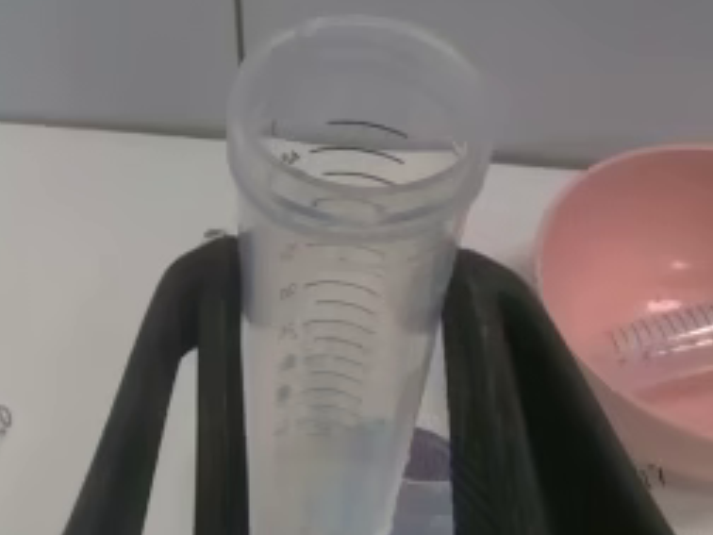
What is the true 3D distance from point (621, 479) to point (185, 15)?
~408 millimetres
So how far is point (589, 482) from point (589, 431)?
~6 millimetres
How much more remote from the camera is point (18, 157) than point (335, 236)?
~389 millimetres
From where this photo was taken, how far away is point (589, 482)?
~91 millimetres
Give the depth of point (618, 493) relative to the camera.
~89 millimetres
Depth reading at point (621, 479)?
~90 millimetres
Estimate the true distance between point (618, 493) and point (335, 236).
~41 millimetres
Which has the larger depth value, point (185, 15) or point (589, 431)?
point (185, 15)
